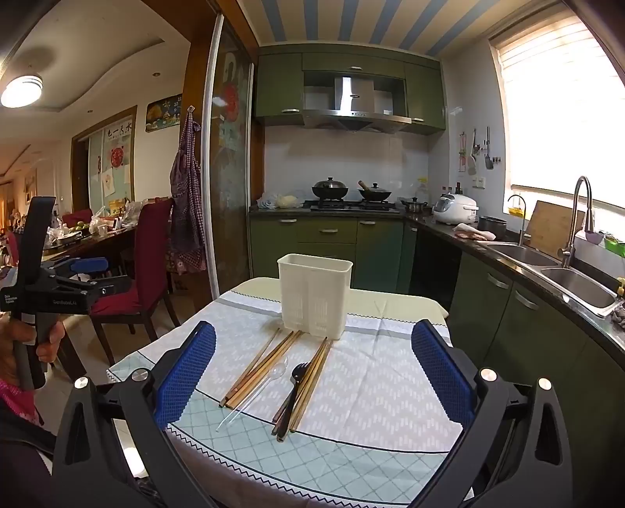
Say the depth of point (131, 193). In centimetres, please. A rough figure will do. around 241 centimetres
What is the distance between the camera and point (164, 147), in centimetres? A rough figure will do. around 222 centimetres
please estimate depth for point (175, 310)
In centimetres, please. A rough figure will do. around 187 centimetres
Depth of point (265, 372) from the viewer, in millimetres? around 385 millimetres
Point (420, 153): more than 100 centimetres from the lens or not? yep
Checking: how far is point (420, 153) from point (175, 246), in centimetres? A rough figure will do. around 240 centimetres
